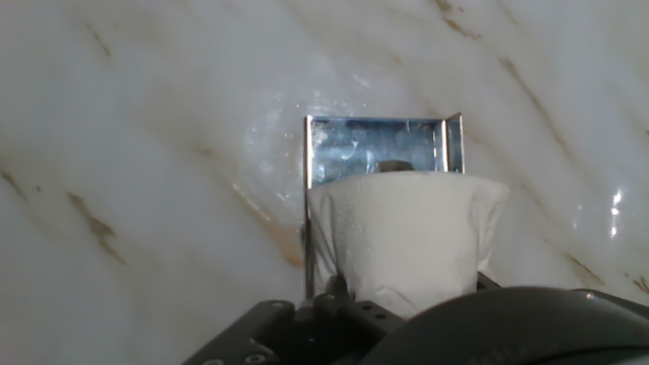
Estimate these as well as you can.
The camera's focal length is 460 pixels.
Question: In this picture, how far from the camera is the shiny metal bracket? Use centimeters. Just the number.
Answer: 29.6

